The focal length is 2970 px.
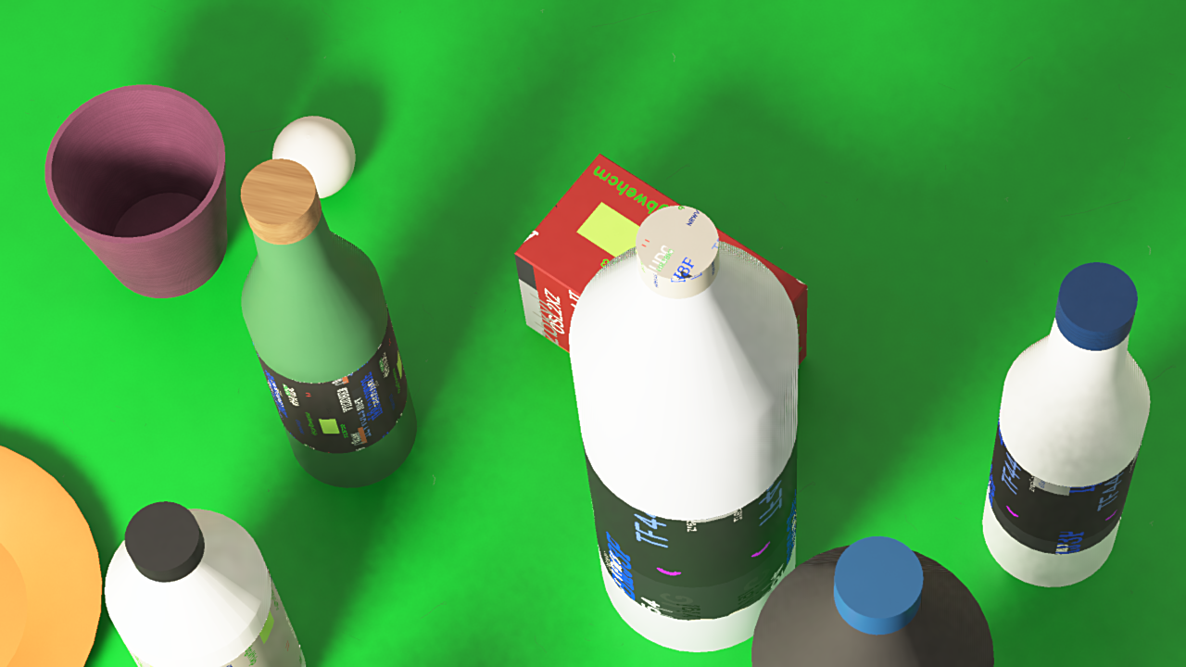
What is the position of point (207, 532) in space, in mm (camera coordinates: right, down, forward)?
(-157, 81, 1211)

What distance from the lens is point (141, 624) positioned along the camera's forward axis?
3.971 feet

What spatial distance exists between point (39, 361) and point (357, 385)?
0.21 m

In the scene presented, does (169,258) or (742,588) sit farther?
(169,258)

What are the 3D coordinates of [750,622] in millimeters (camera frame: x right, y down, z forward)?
(70, 128, 1315)

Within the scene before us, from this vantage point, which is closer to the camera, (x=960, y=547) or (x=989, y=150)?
(x=960, y=547)

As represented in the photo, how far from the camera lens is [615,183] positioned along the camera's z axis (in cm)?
135.1

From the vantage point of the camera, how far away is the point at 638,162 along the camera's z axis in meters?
1.44

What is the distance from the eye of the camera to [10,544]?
4.480 feet

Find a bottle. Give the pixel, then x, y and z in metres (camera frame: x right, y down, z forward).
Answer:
[1068, 435], at (0.192, 0.041, 1.199)

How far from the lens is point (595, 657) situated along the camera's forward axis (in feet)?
4.37

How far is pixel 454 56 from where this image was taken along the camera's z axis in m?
1.47

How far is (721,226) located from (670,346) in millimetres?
334

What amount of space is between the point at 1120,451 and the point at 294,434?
1.221 ft

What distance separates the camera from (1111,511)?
1272mm

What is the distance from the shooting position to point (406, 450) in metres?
1.37

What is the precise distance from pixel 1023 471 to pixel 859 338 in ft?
0.57

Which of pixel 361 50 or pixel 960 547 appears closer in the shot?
pixel 960 547
